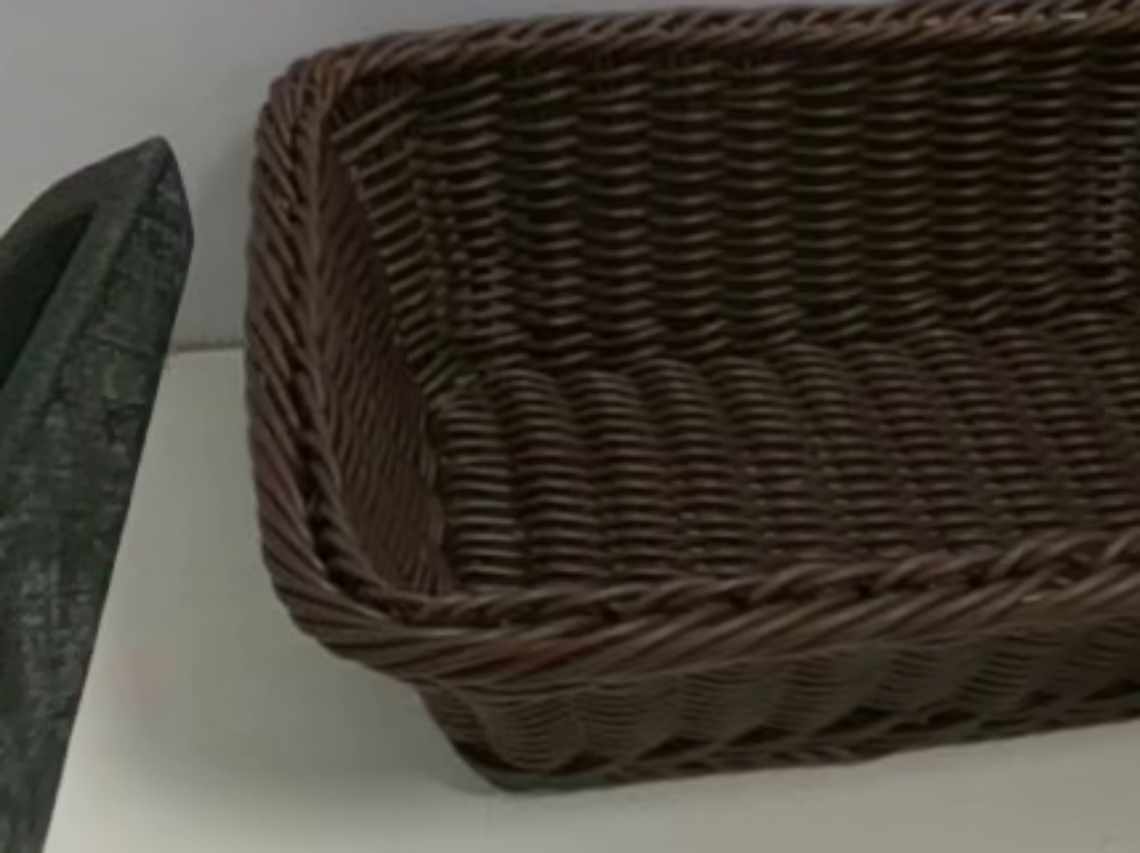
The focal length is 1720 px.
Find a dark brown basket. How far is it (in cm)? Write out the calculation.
Position in the image: (870, 389)
Edges: (864, 9), (932, 740)
Size in the image = √((932 − 864)² + (740 − 9)²) = 734 px
Real size ≈ 18.7 cm
Depth = focal length × real size / size in the image = 1720 × 18.7 / 734 = 43.8 cm
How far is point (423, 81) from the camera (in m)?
0.442
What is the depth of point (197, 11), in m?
0.437
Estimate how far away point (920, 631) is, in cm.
31.3
